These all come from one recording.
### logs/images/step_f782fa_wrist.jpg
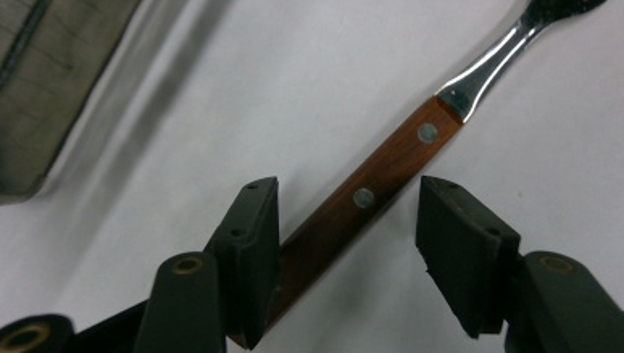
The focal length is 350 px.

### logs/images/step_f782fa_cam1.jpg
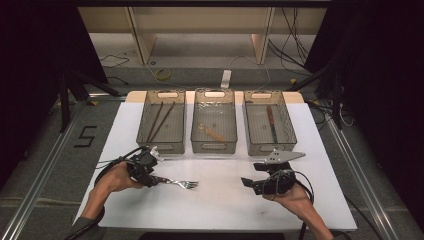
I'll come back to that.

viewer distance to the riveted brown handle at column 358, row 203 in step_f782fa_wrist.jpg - 4.2 inches
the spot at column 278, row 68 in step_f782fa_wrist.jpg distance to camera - 4.5 inches
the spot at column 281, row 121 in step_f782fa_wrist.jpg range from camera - 4.5 inches
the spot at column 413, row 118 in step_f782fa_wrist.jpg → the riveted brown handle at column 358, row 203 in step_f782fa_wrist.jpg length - 1.2 inches
